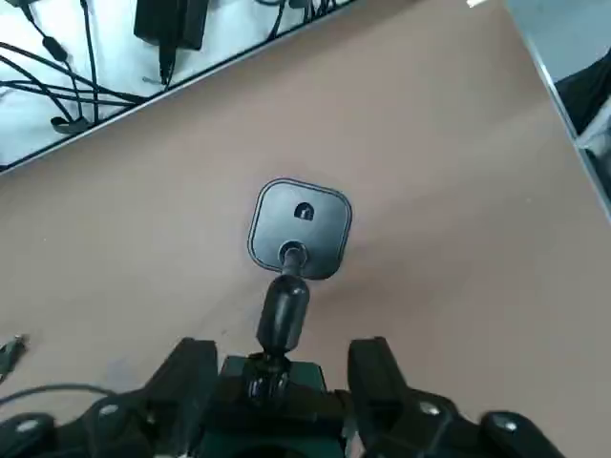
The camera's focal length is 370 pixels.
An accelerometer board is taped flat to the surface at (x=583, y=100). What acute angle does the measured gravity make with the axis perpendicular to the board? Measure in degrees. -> 15°.
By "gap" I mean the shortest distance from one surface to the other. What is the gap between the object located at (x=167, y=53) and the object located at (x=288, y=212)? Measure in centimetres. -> 19.0 centimeters.
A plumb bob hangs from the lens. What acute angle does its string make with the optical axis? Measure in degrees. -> 2°.
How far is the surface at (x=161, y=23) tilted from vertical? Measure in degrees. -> 67°.
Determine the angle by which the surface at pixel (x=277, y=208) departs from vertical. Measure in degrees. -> 87°.
